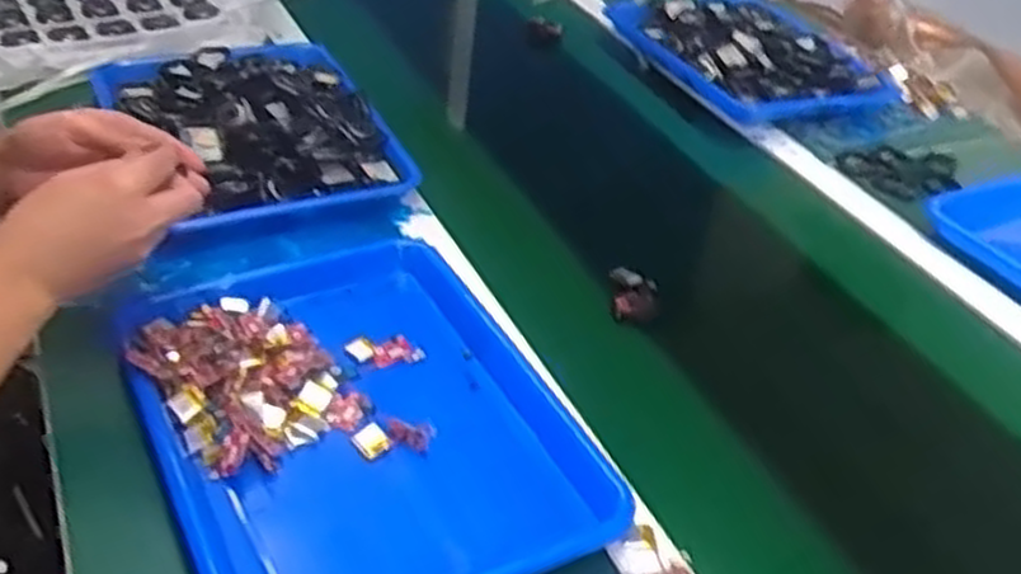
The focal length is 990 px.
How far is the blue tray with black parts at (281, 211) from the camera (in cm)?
97.8
